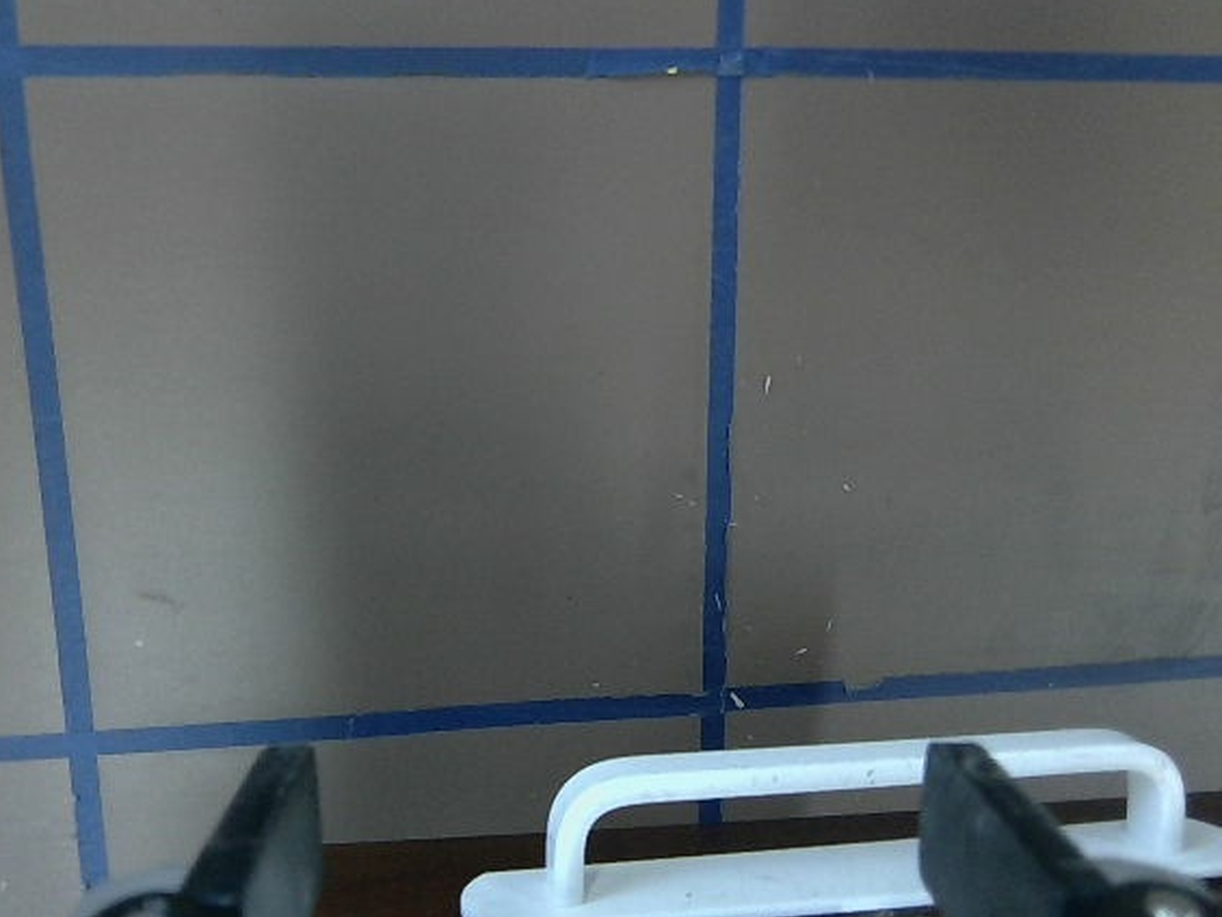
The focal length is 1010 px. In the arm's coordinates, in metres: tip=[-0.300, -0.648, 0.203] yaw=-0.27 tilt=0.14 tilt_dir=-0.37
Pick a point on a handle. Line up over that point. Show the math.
Handle: pixel (608, 786)
Where the gripper would land: (507, 483)
Error right in the picture ≈ 0.010 m
Error up in the picture ≈ -0.042 m
Picture right, in the arm's axes = (cos(yaw), sin(yaw)) = (cos(-0.27), sin(-0.27)) = (0.964, -0.267)
Picture up, in the arm's axes = (-sin(yaw), cos(yaw)) = (0.267, 0.964)
Move = error right · picture right + error up · picture up = 0.010 · (0.964, -0.267) + (-0.042) · (0.267, 0.964) = (-0.002, -0.043) m
Target = tip + move = (-0.300, -0.648) + (-0.002, -0.043) = (-0.302, -0.691) m
Length of the move = √((-0.002)² + (-0.043)²) = 0.043 m
Lined up before moving (within 0.02 m)? 0.043 ≥ 0.02, so no
